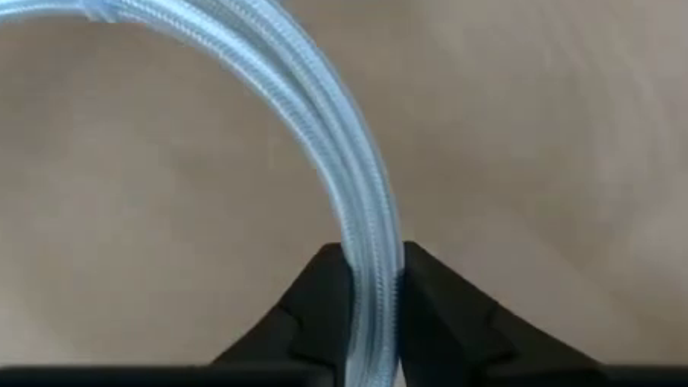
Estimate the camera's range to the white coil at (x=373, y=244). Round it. 9 cm
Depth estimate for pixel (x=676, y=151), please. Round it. 12 cm
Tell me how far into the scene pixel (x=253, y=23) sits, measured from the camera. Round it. 8 cm
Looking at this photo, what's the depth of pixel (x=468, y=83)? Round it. 12 cm
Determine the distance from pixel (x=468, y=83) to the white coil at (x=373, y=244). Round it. 5 cm
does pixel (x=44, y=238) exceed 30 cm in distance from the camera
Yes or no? no
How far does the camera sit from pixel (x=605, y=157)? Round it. 12 cm
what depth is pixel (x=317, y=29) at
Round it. 12 cm
